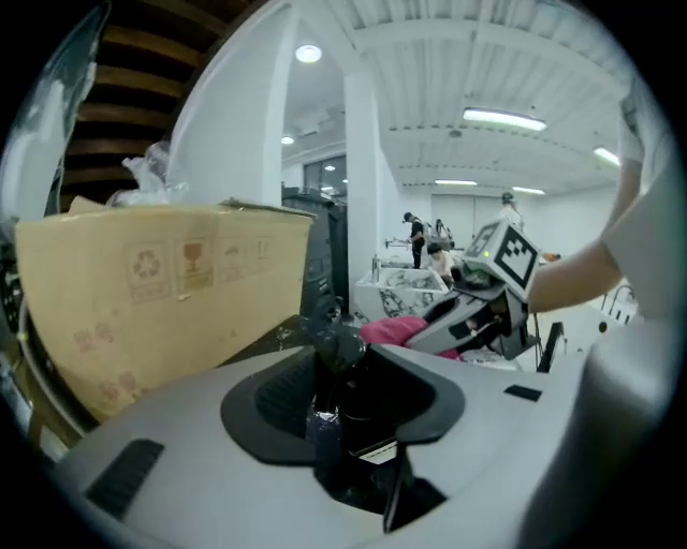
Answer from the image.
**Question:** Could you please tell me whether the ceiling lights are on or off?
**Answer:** The ceiling lights are on.

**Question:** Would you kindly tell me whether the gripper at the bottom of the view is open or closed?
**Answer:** The gripper appears to be open, with its black jaws spread apart.

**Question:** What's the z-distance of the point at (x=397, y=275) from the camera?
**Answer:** 111.4 centimetres

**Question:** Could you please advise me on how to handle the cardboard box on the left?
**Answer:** Please handle it gently, as it has a fragile-glass symbol printed on its side.

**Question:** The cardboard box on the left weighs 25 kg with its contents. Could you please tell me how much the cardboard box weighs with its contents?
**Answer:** The cardboard box weighs 25 kg with its contents.

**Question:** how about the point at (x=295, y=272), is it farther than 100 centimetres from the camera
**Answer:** No

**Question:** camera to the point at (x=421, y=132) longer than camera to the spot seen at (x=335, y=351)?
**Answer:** Yes

